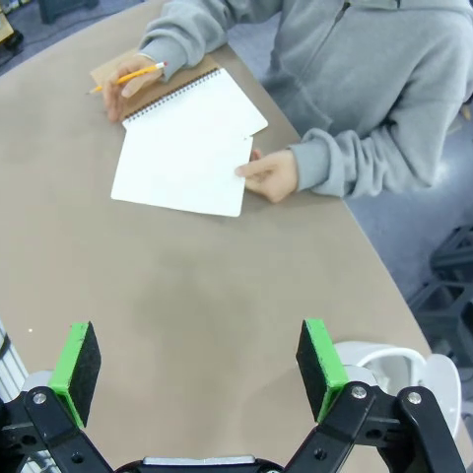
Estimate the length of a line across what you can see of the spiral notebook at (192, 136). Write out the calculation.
Actual span ≈ 22.1 cm
Endpoints: (123, 125), (252, 146)
Span in the image = sqrt((252 - 123)^2 + (146 - 125)^2) = 131 px
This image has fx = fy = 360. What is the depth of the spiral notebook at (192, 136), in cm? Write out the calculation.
Depth = focal length * actual span / span in the image = 360 * 22.1 / 131 = 60.7 cm
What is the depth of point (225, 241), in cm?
55.3
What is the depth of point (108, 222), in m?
0.541
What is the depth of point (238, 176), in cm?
57.1
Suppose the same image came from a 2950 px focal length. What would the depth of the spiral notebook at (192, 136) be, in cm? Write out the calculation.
Depth = focal length * actual span / span in the image = 2950 * 22.1 / 131 = 497.7 cm
